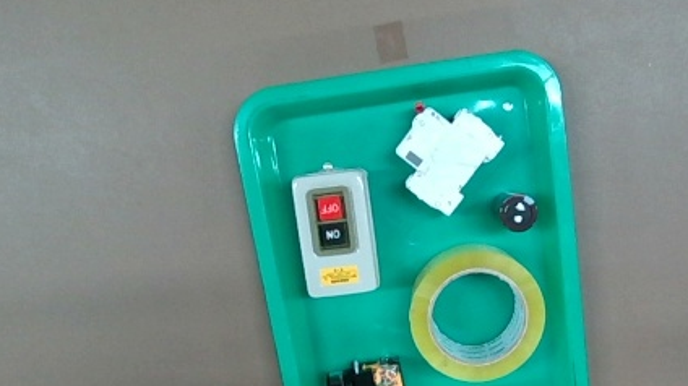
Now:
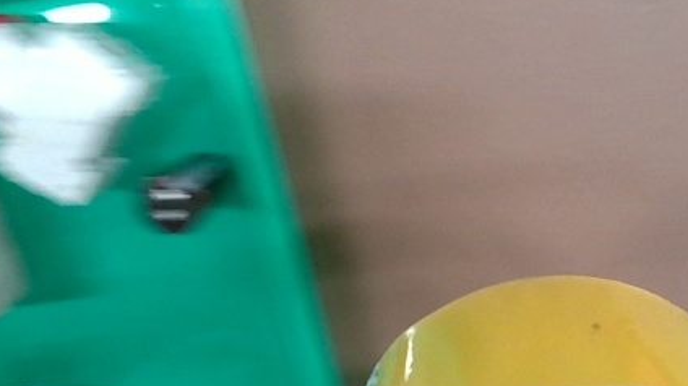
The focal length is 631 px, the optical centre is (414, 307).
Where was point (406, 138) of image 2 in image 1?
[639, 190]
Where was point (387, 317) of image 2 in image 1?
[611, 308]
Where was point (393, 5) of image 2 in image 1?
[641, 112]
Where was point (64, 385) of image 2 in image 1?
[378, 351]
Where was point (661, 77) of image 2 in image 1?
out of view
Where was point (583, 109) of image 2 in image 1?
out of view
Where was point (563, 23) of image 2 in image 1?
out of view
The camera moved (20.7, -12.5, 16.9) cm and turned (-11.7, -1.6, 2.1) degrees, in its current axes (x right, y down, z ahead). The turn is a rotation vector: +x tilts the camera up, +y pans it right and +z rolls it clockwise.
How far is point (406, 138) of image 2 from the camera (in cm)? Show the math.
Match in image 1: (639, 190)
Lens distortion: small
Without the rotation = (639, 190) rotated by (11.7, 1.6, -2.1) degrees = (667, 38)
Shift in x = 667 - 406 = 261 px
Pixels from centre = 667 - 414 = 253 px
Depth = (focal length * move right - pixels from centre * move ahead) / shift = (631 * 20.7 - 253 * 16.9) / 261 = (13061.7 - 4275.7) / 261 = 8786 / 261 = 33.7 cm
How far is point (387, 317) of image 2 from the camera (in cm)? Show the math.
Match in image 1: (611, 308)
Lens distortion: small
Without the rotation = (611, 308) rotated by (11.7, 1.6, -2.1) degrees = (633, 169)
Shift in x = 633 - 387 = 246 px
Pixels from centre = 633 - 414 = 219 px
Depth = (focal length * move right - pixels from centre * move ahead) / shift = (631 * 20.7 - 219 * 16.9) / 246 = (13061.7 - 3701.1) / 246 = 9360.6 / 246 = 38.1 cm
